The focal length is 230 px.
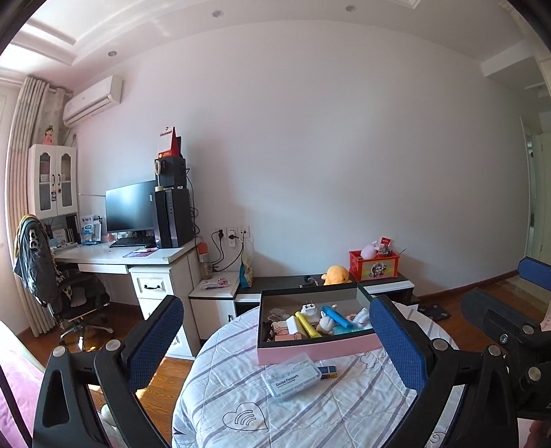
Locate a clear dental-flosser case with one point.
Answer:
[291, 379]

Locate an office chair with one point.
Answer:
(60, 283)

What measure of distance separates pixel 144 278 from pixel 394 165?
6.232ft

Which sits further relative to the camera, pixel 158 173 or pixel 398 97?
pixel 398 97

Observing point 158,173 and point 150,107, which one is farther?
point 150,107

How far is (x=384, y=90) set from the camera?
145.8 centimetres

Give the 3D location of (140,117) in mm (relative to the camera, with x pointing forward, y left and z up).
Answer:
(1544, 1166, 936)

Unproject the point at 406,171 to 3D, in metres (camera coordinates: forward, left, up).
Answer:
(1.536, -1.033, 0.422)

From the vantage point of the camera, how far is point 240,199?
1600 millimetres

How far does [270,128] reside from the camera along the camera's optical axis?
153.6cm

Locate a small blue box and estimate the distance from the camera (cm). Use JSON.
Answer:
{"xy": [328, 371], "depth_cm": 33.0}

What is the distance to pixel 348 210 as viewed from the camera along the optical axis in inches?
62.52

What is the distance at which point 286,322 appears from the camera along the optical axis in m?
0.471

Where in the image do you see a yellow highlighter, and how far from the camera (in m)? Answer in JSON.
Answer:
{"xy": [307, 324], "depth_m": 0.449}

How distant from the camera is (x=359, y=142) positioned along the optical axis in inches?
60.10

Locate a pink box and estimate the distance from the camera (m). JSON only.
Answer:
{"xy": [318, 347], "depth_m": 0.375}

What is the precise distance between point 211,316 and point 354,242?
1139 millimetres

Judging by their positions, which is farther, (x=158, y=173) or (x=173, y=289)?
(x=158, y=173)

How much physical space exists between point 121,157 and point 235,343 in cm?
191.3

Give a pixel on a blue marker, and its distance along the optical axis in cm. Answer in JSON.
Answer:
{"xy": [337, 317], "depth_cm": 44.6}

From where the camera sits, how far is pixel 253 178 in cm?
158.1

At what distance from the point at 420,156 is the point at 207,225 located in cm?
178.5

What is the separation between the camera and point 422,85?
4.661 feet
